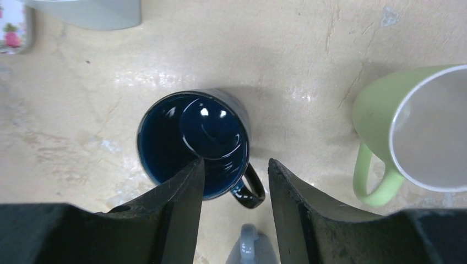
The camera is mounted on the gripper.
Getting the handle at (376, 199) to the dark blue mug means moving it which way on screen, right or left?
Left

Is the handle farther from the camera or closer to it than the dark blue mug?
Closer

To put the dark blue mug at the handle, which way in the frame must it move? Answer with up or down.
Down

